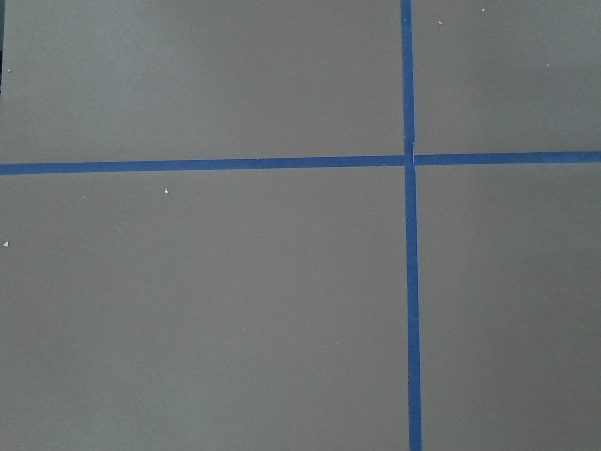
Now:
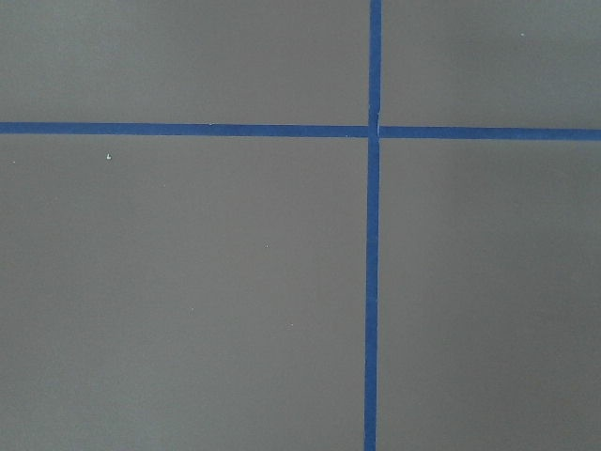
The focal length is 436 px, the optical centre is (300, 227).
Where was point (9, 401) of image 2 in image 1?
[77, 418]
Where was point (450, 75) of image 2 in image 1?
[480, 106]
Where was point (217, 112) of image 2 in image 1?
[263, 147]
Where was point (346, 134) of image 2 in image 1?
[383, 164]
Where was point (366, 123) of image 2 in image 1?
[402, 153]
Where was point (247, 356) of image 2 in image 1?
[296, 374]
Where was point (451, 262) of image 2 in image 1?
[488, 282]
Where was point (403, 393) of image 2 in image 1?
[447, 409]
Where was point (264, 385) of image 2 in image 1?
[312, 402]
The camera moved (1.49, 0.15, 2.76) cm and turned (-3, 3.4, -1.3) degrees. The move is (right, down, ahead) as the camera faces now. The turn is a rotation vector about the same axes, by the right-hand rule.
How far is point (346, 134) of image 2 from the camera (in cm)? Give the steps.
Match in image 1: (383, 164)
Lens distortion: small
With the camera's turn undone = (383, 164) rotated by (3, -3.4, 1.3) degrees = (359, 143)
Shift in x = 359 - 346 = 13 px
Pixels from centre = 359 - 300 = 59 px
Depth = (focal length * move right - pixels from centre * move ahead) / shift = (436 * 1.49 - 59 * 2.76) / 13 = (649.64 - 162.84) / 13 = 486.8 / 13 = 37.4 cm
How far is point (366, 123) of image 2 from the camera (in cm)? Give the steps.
Match in image 1: (402, 153)
Lens distortion: small
With the camera's turn undone = (402, 153) rotated by (3, -3.4, 1.3) degrees = (378, 132)
Shift in x = 378 - 366 = 12 px
Pixels from centre = 378 - 300 = 78 px
Depth = (focal length * move right - pixels from centre * move ahead) / shift = (436 * 1.49 - 78 * 2.76) / 12 = (649.64 - 215.28) / 12 = 434.36 / 12 = 36.2 cm
